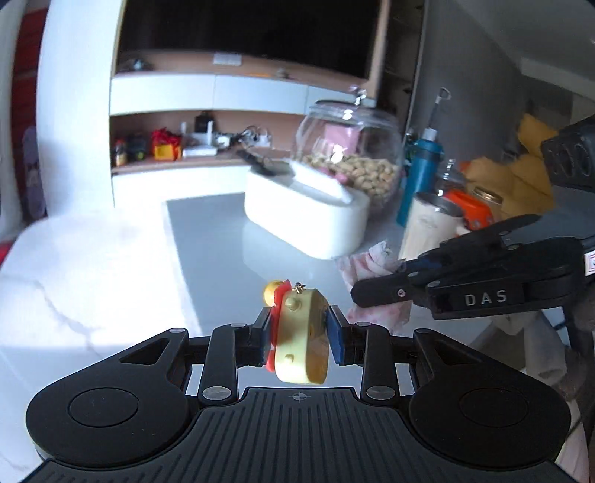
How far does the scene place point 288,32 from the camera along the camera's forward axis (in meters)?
1.144

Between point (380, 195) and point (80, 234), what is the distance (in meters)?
0.554

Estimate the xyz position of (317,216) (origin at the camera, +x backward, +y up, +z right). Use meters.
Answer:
(-0.392, 0.038, 0.026)

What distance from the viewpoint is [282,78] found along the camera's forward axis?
1269 mm

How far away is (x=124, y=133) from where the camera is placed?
45.35 inches

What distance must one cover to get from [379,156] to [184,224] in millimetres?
374

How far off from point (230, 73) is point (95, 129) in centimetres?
70.2

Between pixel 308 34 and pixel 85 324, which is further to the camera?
pixel 308 34

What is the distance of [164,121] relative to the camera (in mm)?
1271

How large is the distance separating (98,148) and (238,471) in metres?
1.410

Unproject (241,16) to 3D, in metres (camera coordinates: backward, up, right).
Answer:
(-1.005, 1.116, -0.283)

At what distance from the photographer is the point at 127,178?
1136mm

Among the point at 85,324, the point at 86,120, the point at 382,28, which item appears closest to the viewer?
the point at 85,324

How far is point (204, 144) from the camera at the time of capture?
4.815ft

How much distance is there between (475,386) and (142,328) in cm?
29.9

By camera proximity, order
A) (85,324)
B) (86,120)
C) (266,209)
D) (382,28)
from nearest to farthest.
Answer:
(85,324), (266,209), (86,120), (382,28)

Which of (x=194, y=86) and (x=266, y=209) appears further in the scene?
(x=194, y=86)

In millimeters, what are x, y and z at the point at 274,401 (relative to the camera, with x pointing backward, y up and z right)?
(-57, -37, -6)

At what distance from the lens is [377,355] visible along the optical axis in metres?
0.078

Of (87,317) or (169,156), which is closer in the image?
(87,317)

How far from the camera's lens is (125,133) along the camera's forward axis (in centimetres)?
115.7

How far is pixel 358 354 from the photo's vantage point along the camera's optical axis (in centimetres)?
9.8

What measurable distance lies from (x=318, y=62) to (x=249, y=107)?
1.583ft
